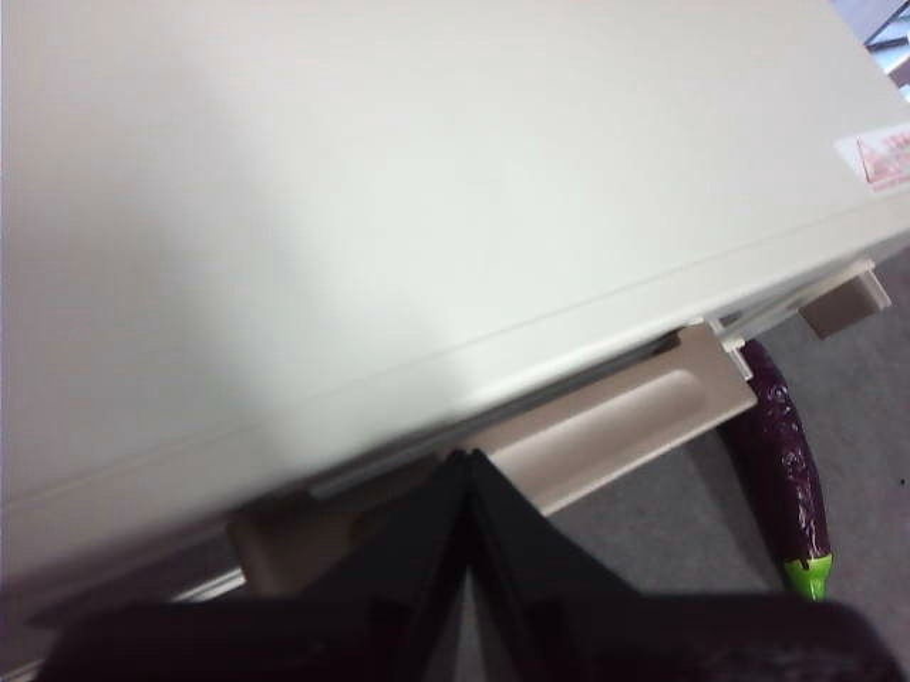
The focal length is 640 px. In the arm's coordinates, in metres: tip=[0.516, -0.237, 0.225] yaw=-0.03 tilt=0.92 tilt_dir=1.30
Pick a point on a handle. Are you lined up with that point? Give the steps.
Handle: pixel (610, 425)
Where the gripper would land if lowered straight down: (471, 497)
Error right in the picture ≈ 0.039 m
Error up in the picture ≈ 0.024 m
Picture right, in the arm's axes = (cos(yaw), sin(yaw)) = (cos(-0.03), sin(-0.03)) = (1.000, -0.030)
Picture up, in the arm's axes = (-sin(yaw), cos(yaw)) = (0.030, 1.000)
Move = error right × picture right + error up × picture up = 0.039 × (1.000, -0.030) + 0.024 × (0.030, 1.000) = (0.040, 0.023) m
Goal = tip + move = (0.516, -0.237) + (0.040, 0.023) = (0.556, -0.214) m
Distance to move = √(0.040² + 0.023²) = 0.046 m
Lined up (within 0.02 m)? 0.046 ≥ 0.02, so no
